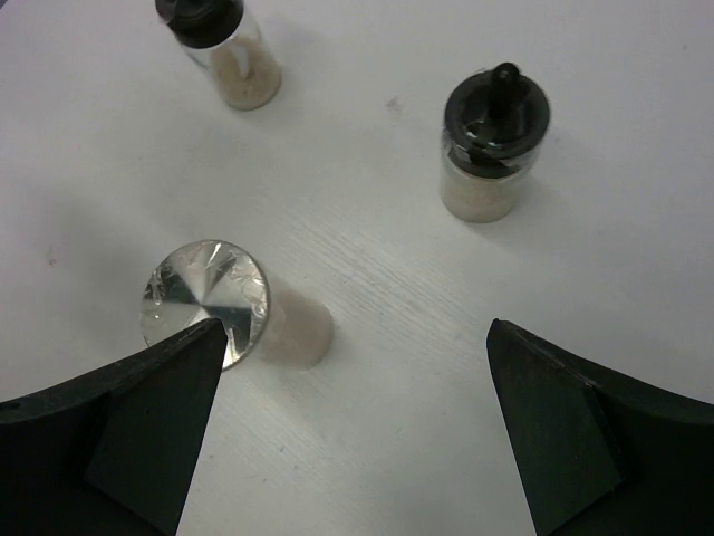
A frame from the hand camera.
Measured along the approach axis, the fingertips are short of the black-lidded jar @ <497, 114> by 15.0 centimetres.
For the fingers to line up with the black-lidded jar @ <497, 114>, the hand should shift 8.2 centimetres to the right.
